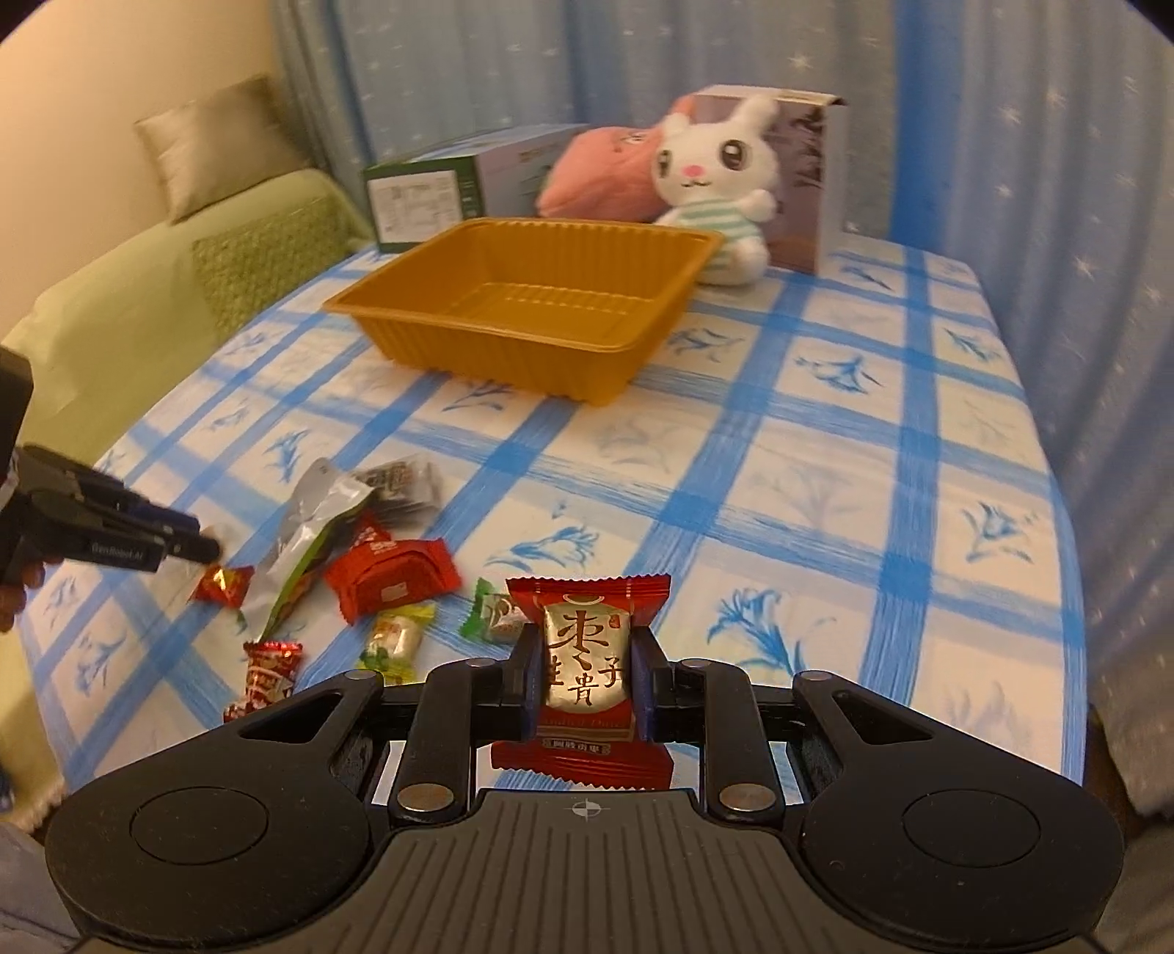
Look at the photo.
Prompt: Is the red packet skinnier than 6.1 cm?
Response: yep

Prompt: Relative to the red packet @ <396, 577>, how far left/right, up/down and forward/back is the silver-green pouch @ <316, 529>, using the camera's directions? Answer in centimetres. Positive means right and up and forward.
Response: -5.3, +2.2, +1.6

Prompt: Direction check: does moving the plush rabbit to the silver-green pouch mean going left or right in the image?
Response: left

Prompt: If the robot picked up the red packet and set it down at the plush rabbit, would the object move farther from the camera or closer to the camera?
Response: farther

